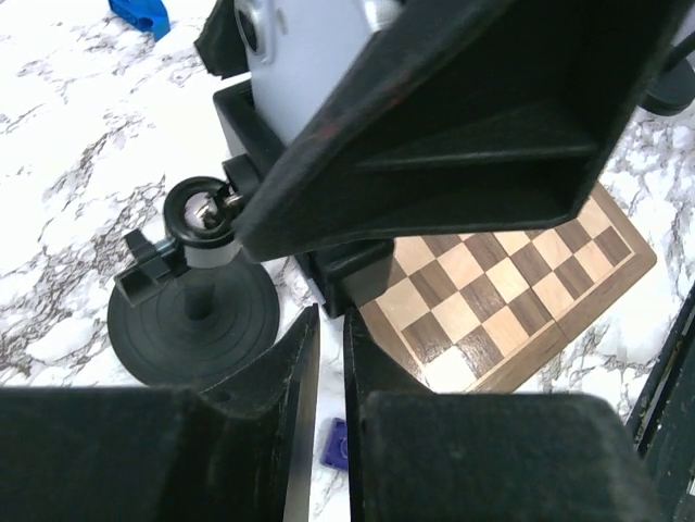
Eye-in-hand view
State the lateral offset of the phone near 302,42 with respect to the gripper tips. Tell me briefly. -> Maybe 0.5 centimeters to the left.
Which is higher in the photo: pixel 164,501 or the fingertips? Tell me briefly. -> In the photo, the fingertips appear higher than pixel 164,501.
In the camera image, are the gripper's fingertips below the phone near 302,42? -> Yep.
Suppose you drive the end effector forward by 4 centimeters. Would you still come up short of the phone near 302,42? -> Nope
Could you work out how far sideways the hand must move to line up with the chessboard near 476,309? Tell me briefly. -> Probably 10.5 centimeters to the right.
